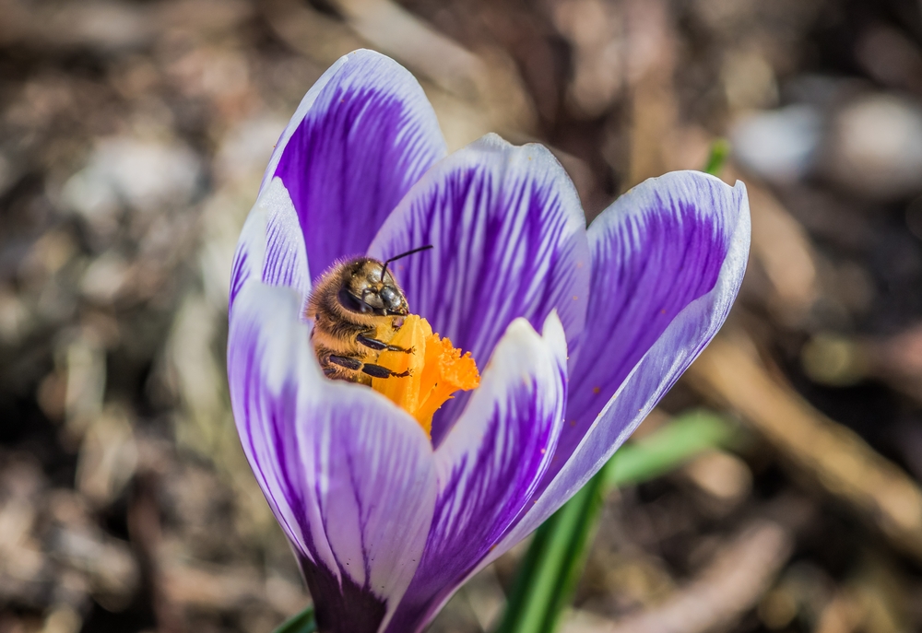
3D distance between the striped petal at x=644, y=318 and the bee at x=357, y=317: 2.6 cm.
